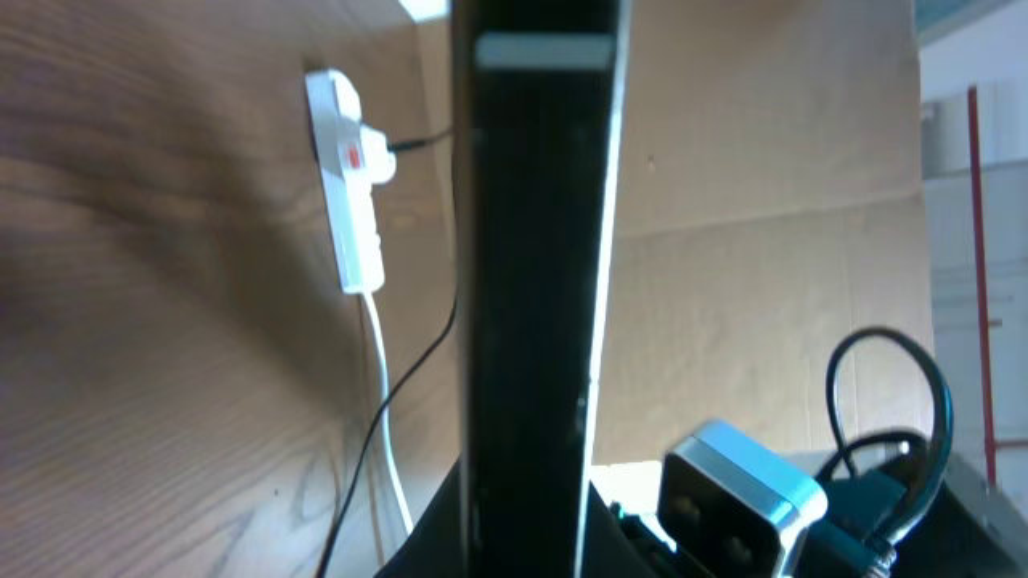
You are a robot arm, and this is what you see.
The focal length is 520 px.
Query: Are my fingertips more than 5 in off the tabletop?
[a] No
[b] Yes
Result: b
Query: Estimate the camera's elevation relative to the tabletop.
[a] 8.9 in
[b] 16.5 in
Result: a
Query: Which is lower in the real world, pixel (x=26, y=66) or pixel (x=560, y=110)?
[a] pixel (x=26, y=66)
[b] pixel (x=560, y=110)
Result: a
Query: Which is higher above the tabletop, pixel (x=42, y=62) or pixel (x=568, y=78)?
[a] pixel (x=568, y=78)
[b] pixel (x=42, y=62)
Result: a
